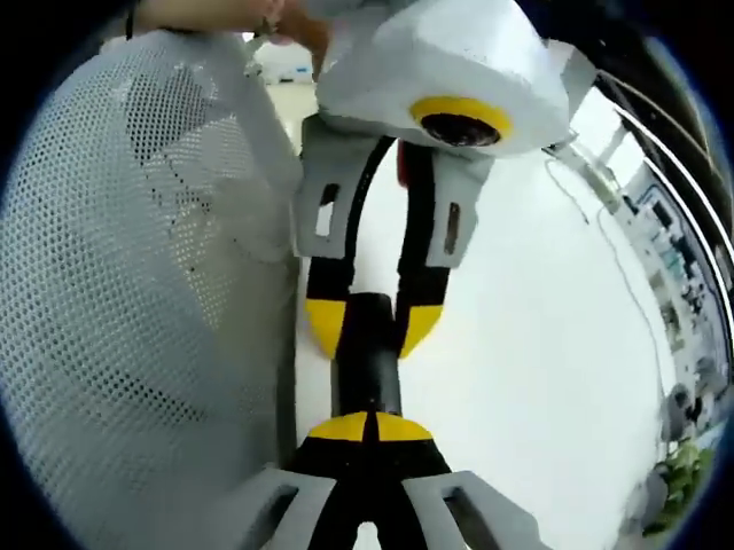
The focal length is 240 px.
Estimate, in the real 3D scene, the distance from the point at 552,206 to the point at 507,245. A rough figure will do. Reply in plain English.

26 cm or so.

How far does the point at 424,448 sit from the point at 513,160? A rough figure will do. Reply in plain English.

Roughly 61 cm in a straight line.

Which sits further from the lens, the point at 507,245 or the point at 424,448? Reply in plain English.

Looks like the point at 507,245.

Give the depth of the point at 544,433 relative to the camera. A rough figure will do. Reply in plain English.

The depth is 15 cm.

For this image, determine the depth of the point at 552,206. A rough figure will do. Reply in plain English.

About 36 cm from the camera.

